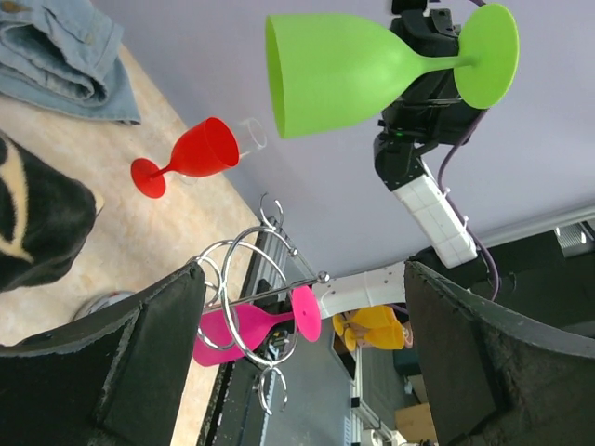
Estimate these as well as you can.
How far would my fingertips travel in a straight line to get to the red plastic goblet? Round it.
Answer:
About 44 cm.
